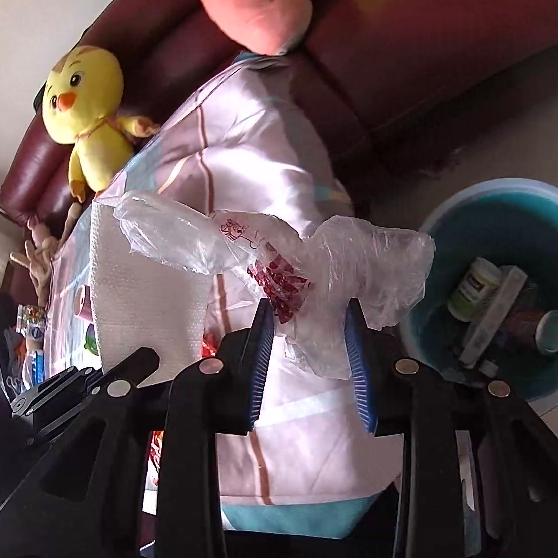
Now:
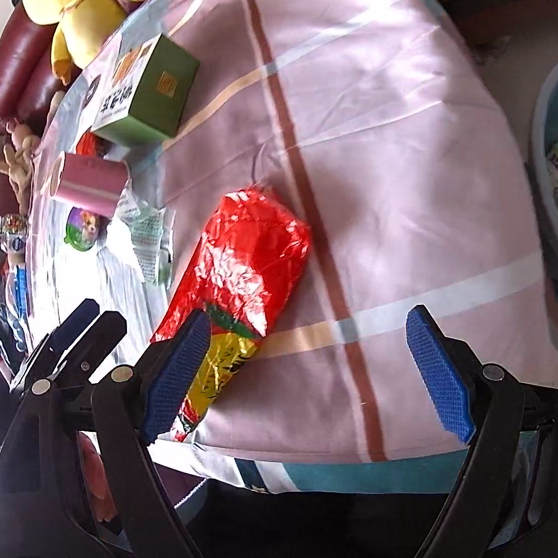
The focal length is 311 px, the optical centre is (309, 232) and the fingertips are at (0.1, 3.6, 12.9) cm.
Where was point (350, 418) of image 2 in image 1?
[253, 475]
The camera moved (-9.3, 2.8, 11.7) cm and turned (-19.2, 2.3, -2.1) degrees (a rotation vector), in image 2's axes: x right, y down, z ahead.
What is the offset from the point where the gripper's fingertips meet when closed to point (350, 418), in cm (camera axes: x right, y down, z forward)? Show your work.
In image 1: (253, 475)
Lens distortion: too large to triangulate
Depth: about 15.9 cm
Right of the camera: about 2.5 cm
Down from the camera: about 11.0 cm
From the fingertips = (right, down, depth) - fingertips = (2.5, 11.0, 15.9) - (0.1, 3.6, 12.9) = (2.4, 7.4, 3.0) cm
If I closed now, would that point be between the fingertips? no
